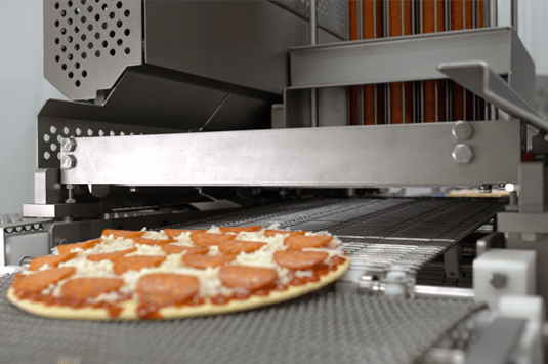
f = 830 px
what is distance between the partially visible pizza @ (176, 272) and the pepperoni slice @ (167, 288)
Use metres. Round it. Approx. 0.05 metres
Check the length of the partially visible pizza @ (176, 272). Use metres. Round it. Approx. 0.29 metres
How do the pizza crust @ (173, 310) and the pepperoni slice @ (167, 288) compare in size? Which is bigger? The pizza crust
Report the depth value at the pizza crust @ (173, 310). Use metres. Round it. Approx. 0.64 metres
